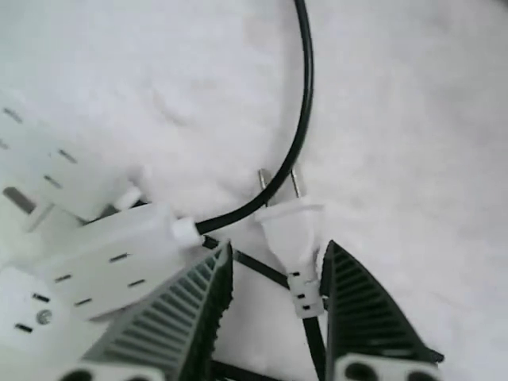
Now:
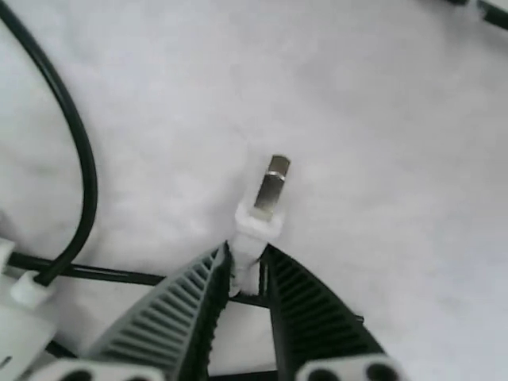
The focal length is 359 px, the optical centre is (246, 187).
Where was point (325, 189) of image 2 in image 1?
[423, 209]
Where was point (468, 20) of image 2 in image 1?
out of view
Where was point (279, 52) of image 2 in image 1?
[418, 72]
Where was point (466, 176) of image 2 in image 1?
out of view
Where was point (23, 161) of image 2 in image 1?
[169, 116]
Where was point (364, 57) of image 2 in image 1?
[492, 94]
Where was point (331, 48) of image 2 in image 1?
[465, 80]
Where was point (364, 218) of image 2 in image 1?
[454, 249]
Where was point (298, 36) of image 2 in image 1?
[439, 63]
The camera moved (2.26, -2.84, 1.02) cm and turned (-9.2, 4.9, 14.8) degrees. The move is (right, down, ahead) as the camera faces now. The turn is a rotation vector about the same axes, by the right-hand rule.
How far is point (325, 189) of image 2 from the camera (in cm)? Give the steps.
Same point in image 1: (423, 209)
Lens distortion: small
Without the rotation = (423, 209) rotated by (9.2, -4.9, -14.8) degrees = (381, 111)
Shift in y = 111 - 189 = -78 px
Pixels from centre = 111 - 187 = -76 px
Depth = (focal length * move down - pixels from centre * move ahead) / shift = (359 * (-2.84) - (-76) * 1.02) / (-78) = (-1019.56 - (-77.52)) / (-78) = -942.04 / (-78) = 12.1 cm
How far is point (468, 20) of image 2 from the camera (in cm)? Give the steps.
Same point in image 1: out of view, so can't triangulate
Depth ≈ 9.9 cm
